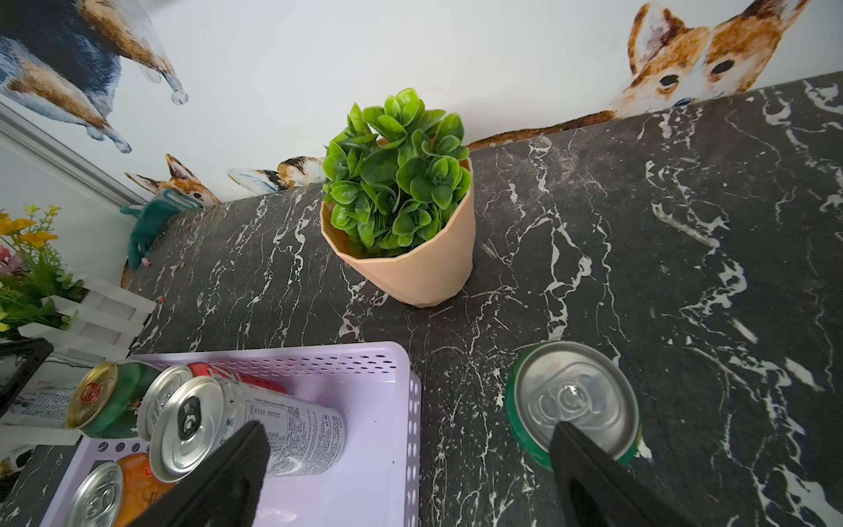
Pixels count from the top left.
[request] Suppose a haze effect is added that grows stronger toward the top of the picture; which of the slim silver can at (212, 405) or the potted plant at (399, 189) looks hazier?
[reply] the potted plant
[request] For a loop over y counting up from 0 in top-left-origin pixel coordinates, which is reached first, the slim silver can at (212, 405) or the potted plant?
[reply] the potted plant
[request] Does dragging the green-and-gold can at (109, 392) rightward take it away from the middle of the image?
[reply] no
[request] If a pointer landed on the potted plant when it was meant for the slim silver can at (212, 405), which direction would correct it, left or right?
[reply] left
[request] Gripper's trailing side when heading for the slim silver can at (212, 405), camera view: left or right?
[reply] right
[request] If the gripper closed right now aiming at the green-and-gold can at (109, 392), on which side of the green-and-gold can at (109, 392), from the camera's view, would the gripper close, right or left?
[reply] right
